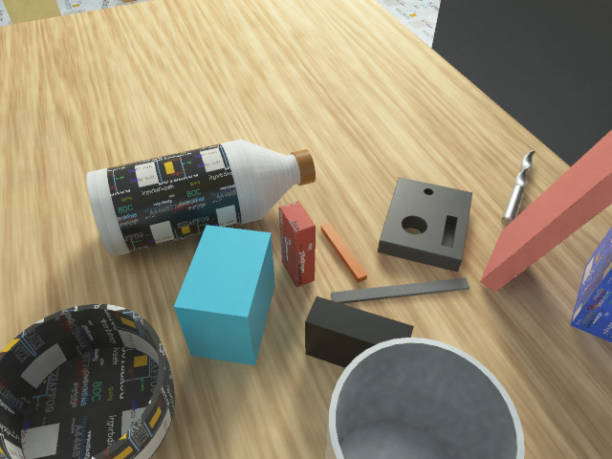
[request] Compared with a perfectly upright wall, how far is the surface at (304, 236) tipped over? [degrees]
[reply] approx. 0 degrees
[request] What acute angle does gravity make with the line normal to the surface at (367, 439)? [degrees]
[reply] approx. 0 degrees
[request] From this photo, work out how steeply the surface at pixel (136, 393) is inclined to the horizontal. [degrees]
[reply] approx. 0 degrees
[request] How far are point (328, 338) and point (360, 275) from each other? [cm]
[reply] approx. 8 centimeters
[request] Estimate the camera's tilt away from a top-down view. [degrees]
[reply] approx. 42 degrees
